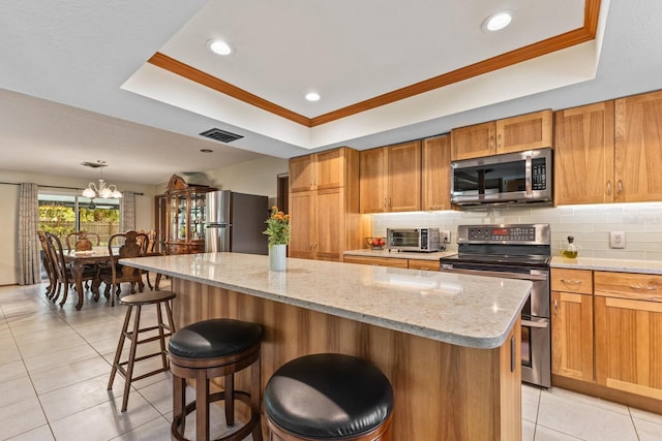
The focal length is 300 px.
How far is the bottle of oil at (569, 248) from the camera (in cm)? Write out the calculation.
Opposite edges: (569, 235), (569, 258)
Actual span ≈ 19.7 cm
Span in the image = 258 - 235 = 23 px
Distance from the camera = focal length · actual span / span in the image = 300 · 19.7 / 23 = 257.0 cm
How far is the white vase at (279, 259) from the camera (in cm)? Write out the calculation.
Opposite edges: (278, 244), (278, 271)
Actual span ≈ 16.3 cm
Span in the image = 271 - 244 = 27 px
Distance from the camera = focal length · actual span / span in the image = 300 · 16.3 / 27 = 181.1 cm
